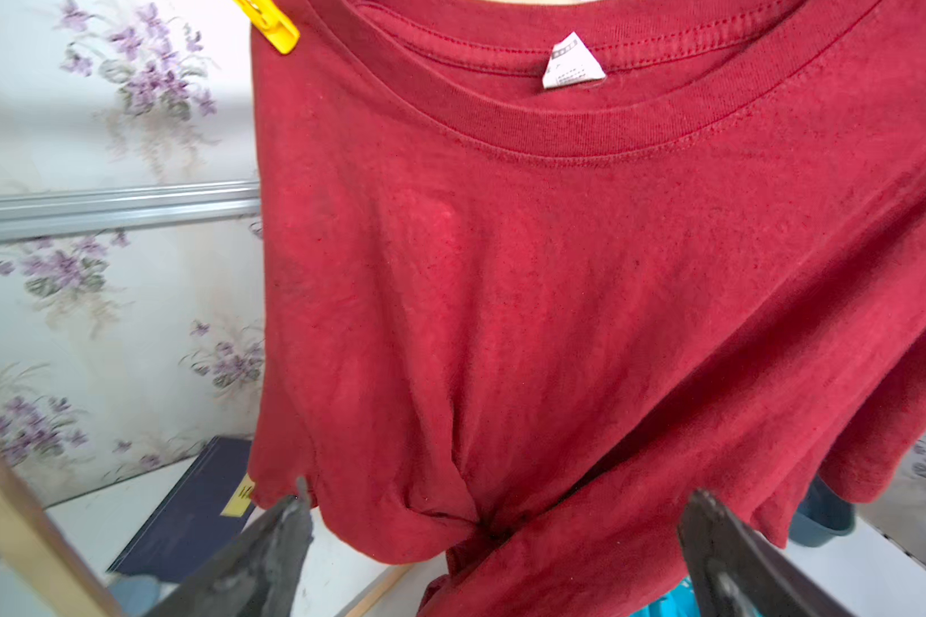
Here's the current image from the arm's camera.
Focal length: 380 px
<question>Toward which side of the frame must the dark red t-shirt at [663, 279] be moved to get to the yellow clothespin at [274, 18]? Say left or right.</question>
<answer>left</answer>
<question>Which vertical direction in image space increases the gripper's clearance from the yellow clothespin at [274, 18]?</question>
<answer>down</answer>
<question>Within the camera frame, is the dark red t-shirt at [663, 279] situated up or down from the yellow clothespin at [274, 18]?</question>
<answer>down</answer>
